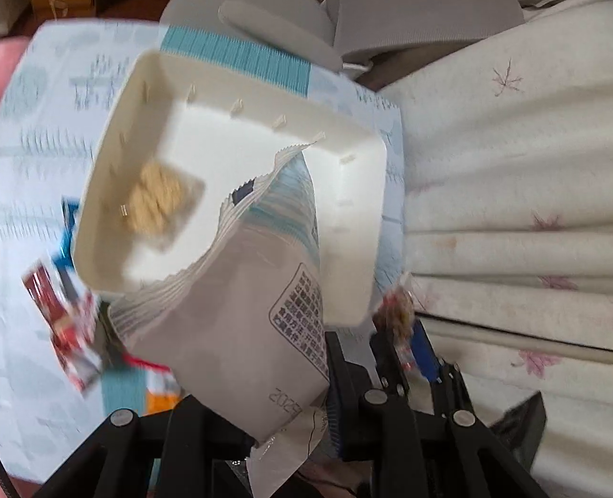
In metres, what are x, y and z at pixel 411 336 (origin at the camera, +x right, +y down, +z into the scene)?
(0.094, 0.076, 0.240)

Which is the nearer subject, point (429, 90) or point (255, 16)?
point (255, 16)

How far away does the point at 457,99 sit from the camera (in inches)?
15.89

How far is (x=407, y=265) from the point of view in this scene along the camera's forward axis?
0.495 meters

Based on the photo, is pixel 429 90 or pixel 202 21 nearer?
pixel 202 21

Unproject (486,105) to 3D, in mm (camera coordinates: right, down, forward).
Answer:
(288, -230, 361)

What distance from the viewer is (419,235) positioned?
0.472m

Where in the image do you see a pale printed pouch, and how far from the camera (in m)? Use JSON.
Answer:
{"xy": [238, 307], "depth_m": 0.069}

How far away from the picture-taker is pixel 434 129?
469 mm

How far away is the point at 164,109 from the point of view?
1.006 ft

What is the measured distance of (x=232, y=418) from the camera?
0.066m

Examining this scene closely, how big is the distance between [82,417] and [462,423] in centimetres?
40.5

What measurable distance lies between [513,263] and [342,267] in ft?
0.779

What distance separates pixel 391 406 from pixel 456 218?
40.9 centimetres

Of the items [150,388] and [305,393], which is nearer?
[305,393]

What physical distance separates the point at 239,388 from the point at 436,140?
534 millimetres

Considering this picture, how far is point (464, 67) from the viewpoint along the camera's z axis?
364 millimetres

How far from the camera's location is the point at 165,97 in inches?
11.76
